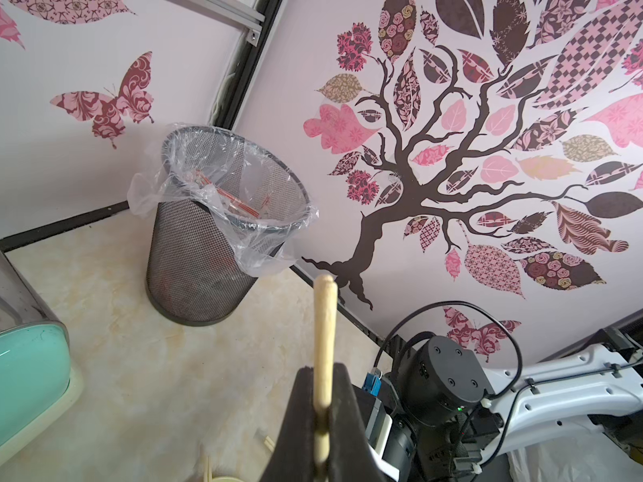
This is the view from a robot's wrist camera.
camera to the surface at 591,315 longer than camera to the surface at 522,117? (yes/no)
yes
camera to the surface at 596,123 longer than camera to the surface at 443,374? (yes/no)
yes
camera to the surface at 485,318 longer than camera to the surface at 210,316? (yes/no)
yes
How far back from the lens is the surface at 281,81? In meters, please.
0.661
